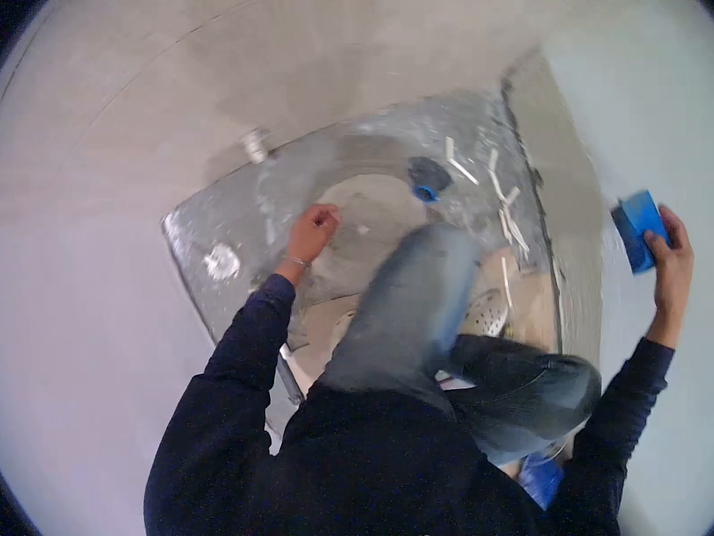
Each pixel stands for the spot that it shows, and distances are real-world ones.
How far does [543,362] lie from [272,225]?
660 mm

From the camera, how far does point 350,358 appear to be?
0.422m

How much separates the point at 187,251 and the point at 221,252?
115 mm

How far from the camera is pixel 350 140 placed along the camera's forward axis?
24.00 inches

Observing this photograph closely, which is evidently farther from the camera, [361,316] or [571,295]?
[571,295]

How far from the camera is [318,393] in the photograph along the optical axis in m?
0.425

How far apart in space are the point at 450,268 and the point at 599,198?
36.2 centimetres

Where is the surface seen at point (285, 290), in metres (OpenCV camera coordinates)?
(-0.108, 0.034, 0.411)

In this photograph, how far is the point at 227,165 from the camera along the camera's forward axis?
0.588 metres

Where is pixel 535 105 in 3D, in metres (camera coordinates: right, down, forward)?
(0.399, -0.375, 0.451)

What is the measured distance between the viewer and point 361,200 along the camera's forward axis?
616mm

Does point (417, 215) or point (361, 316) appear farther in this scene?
point (417, 215)

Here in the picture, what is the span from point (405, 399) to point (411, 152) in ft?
1.738

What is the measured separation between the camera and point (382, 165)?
61.6cm

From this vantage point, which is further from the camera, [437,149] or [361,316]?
[437,149]

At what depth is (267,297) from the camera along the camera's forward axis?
39.6cm

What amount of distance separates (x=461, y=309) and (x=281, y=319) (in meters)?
0.299

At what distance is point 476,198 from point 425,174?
0.147m

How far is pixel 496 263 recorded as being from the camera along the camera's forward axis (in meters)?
0.683

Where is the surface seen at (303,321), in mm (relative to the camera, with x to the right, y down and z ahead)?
(-146, 143, 726)

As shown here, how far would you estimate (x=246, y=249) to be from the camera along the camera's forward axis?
688mm
